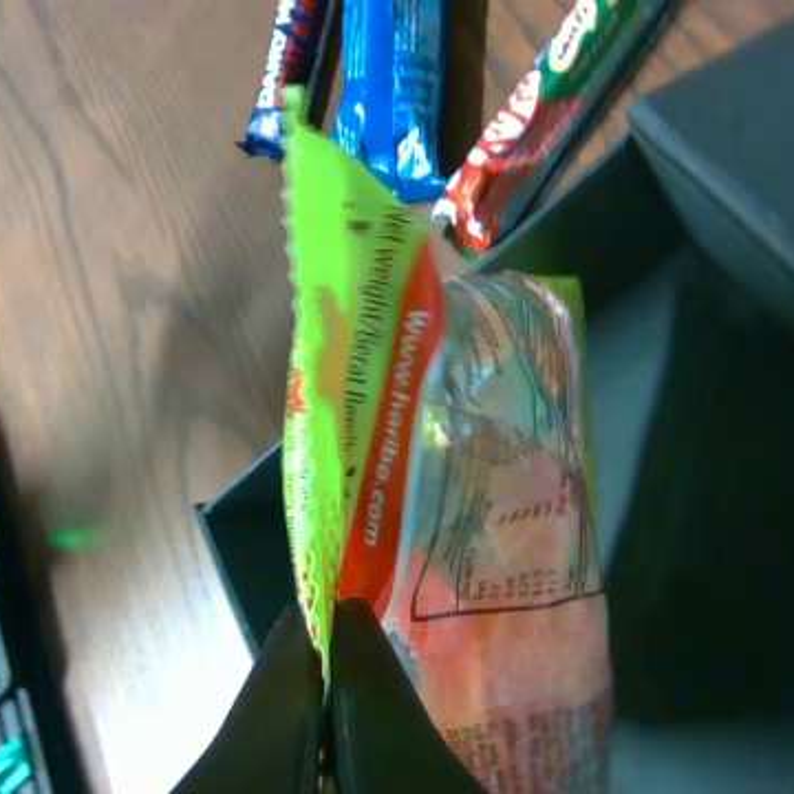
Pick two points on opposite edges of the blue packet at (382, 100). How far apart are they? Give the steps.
Real size ≈ 4.2 cm
Opposite edges: (341, 100), (442, 101)
Size in pixels = √((442 - 341)² + (101 - 100)²) = 101 px
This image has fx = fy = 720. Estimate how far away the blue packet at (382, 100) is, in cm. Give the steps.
Distance from the camera = focal length × real size / size in pixels = 720 × 4.2 / 101 = 29.9 cm
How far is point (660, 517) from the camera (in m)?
0.23
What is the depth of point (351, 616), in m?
0.09
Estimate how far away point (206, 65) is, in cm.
42.7
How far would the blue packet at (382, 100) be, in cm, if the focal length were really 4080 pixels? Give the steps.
Distance from the camera = focal length × real size / size in pixels = 4080 × 4.2 / 101 = 169.7 cm
